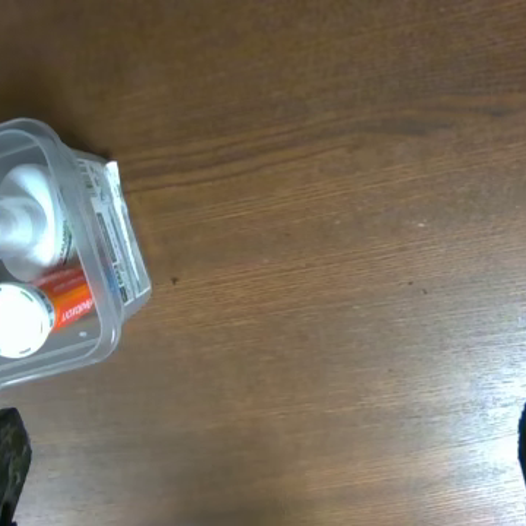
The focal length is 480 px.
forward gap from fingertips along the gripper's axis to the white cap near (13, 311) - 4.3 inches
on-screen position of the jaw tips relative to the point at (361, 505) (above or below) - above
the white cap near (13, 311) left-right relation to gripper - left
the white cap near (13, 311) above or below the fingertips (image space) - above
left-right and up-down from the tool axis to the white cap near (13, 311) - 4.2 inches left and 1.4 inches down
